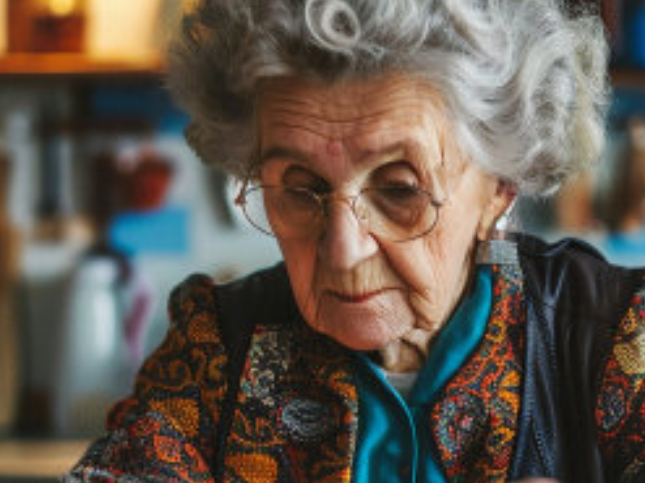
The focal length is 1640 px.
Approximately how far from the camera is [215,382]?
1758 mm

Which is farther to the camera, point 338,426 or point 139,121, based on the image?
point 139,121

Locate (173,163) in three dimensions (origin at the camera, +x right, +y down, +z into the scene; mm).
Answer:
(-313, -165, 3487)

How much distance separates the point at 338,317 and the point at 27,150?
2.00 metres

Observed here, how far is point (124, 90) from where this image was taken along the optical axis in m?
3.51

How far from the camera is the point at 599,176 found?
3373mm

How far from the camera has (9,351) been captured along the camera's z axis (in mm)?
3429

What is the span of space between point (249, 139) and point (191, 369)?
254mm

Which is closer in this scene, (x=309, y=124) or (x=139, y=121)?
(x=309, y=124)

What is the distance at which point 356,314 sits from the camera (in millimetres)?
1640

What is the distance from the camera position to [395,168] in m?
1.62

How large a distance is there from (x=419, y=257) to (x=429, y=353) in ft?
0.50

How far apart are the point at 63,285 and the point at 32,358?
6.7 inches

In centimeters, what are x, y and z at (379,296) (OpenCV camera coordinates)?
(6, 6, 165)

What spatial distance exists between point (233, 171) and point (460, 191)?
0.87 feet

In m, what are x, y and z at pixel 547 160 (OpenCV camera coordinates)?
(0.24, -0.09, 1.78)

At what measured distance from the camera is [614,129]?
3383 millimetres

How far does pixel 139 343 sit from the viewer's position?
342 cm

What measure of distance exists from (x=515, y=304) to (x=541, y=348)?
6 cm

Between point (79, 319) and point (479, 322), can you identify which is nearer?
point (479, 322)

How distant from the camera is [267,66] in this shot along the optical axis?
1.63m
